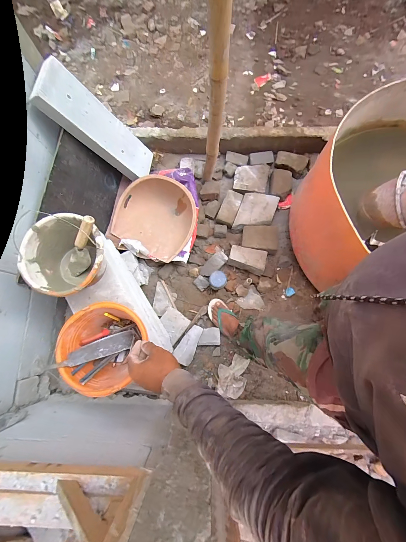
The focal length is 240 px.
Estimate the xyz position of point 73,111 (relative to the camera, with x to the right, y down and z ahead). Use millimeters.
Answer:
(-559, -685, 1045)

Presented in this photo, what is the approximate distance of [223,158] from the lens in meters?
1.562

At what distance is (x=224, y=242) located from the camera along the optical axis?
1.456 meters

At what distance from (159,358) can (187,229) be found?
1071mm

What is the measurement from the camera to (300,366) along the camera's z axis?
52.9 cm

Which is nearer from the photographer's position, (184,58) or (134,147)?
(134,147)

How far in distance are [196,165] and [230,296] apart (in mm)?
890

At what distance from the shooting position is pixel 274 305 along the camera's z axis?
1.336 metres

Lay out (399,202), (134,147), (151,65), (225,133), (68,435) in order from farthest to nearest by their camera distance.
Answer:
(151,65), (225,133), (134,147), (399,202), (68,435)

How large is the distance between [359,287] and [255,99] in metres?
2.120

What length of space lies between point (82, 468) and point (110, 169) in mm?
1285

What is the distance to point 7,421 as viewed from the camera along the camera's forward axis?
0.820 m

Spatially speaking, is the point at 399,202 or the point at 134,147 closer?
the point at 399,202

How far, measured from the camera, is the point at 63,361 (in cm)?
69.0

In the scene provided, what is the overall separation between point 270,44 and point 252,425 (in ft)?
8.859

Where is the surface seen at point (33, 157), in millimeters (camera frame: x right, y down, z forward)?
(-752, -504, 1077)

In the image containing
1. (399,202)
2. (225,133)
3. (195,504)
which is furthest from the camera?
(225,133)

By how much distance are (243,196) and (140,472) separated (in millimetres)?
1343

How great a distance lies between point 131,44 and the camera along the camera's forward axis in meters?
1.956

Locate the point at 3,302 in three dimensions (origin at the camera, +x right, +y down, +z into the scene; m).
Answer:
(-0.746, 0.117, 0.909)

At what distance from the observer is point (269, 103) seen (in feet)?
6.248

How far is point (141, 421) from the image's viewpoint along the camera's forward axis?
92.2 centimetres

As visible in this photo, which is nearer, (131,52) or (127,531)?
(127,531)
